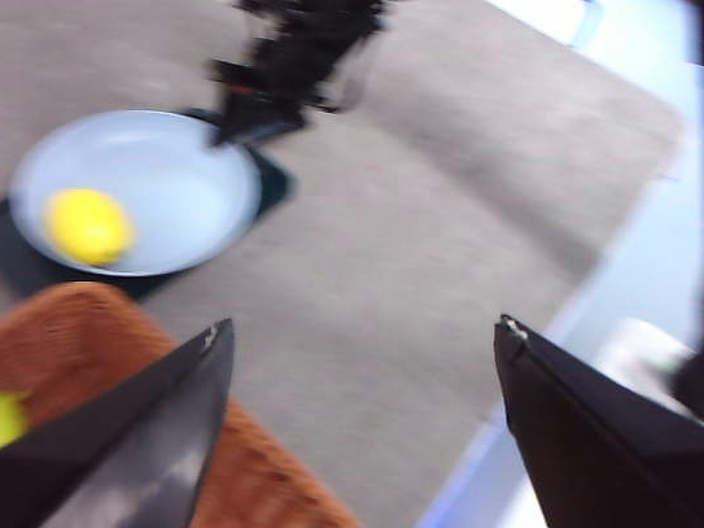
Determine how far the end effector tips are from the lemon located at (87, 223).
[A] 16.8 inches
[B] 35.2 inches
A

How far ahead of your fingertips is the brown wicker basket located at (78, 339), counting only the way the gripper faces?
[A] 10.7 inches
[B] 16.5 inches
A

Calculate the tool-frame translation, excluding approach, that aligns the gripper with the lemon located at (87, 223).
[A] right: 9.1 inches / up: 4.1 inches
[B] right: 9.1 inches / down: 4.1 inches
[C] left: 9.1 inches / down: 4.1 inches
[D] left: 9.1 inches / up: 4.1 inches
C

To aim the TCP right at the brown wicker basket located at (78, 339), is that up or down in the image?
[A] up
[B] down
B

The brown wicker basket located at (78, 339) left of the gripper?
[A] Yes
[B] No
A

